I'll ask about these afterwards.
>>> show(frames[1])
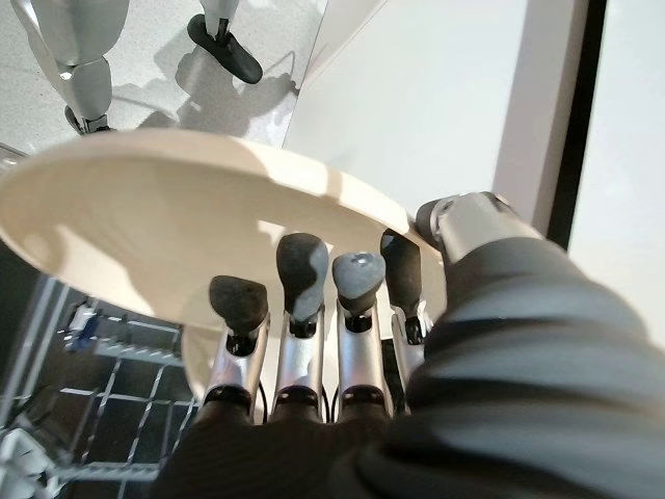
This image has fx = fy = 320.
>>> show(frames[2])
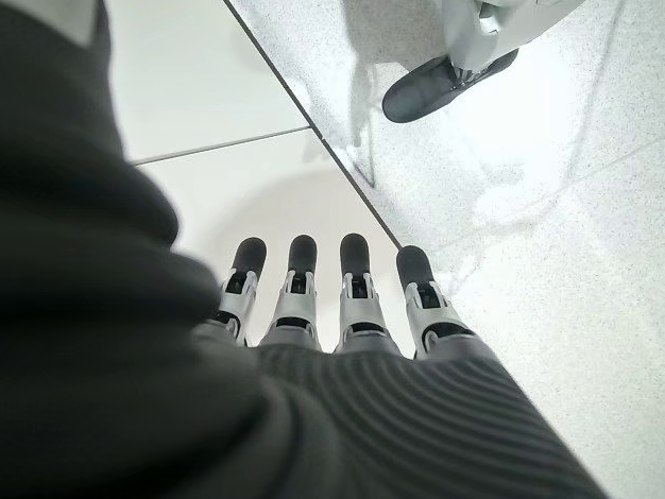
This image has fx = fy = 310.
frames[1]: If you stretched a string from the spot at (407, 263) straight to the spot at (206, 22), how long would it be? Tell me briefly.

About 0.788 m apart.

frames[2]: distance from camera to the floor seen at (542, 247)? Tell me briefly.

0.489 m, roughly.

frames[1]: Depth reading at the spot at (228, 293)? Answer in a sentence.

That's 0.097 m.

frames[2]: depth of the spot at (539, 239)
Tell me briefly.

Roughly 0.486 m from the viewpoint.

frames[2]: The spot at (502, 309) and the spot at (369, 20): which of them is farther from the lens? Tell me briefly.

Looks like the spot at (502, 309).

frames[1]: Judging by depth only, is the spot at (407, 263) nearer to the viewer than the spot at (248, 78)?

Yes.

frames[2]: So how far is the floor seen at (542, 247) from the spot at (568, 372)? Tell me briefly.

Close to 0.214 m.

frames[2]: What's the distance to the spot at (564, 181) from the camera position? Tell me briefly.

0.456 m.

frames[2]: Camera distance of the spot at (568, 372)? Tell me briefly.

Depth: 0.535 m.

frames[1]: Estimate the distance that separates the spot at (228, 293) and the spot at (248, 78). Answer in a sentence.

It's about 0.748 m.

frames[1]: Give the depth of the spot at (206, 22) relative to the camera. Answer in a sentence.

The spot at (206, 22) sits about 0.663 m away.

